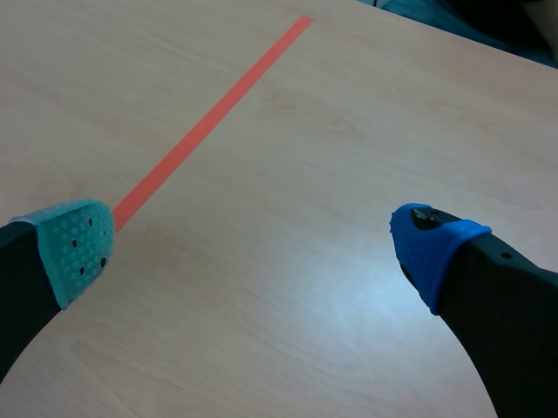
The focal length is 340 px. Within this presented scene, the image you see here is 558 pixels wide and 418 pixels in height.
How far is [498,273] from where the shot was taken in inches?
2.88

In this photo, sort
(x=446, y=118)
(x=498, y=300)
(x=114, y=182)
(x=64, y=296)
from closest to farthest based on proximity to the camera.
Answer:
(x=498, y=300) → (x=64, y=296) → (x=114, y=182) → (x=446, y=118)

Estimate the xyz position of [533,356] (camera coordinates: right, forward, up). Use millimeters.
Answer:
(48, 65, -29)

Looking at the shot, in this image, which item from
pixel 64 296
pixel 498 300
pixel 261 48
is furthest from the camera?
pixel 261 48

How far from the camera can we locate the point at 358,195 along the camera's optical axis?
0.36 meters

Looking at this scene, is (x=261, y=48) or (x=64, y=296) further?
(x=261, y=48)

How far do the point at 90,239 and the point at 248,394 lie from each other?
0.21 m

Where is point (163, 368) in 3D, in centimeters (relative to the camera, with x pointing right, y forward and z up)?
(-9.4, 26.4, -12.6)

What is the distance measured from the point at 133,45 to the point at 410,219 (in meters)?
0.48

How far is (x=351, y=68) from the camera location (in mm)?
459

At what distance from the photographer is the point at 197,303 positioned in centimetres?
29.1

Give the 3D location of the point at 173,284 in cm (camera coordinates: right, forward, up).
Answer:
(-9.7, 29.8, -6.7)

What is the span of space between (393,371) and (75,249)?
26.1 centimetres

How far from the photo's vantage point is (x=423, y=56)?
48.4 centimetres

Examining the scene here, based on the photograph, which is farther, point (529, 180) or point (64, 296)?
point (529, 180)

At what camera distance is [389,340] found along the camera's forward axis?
11.25 inches

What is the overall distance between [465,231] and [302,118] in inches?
13.46

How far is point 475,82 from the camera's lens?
0.46 m

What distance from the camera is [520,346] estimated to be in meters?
0.07

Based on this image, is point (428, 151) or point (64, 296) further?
point (428, 151)

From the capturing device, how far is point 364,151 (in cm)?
38.7

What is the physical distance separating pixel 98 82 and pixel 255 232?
0.28 m

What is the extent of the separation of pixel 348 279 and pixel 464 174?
0.19m
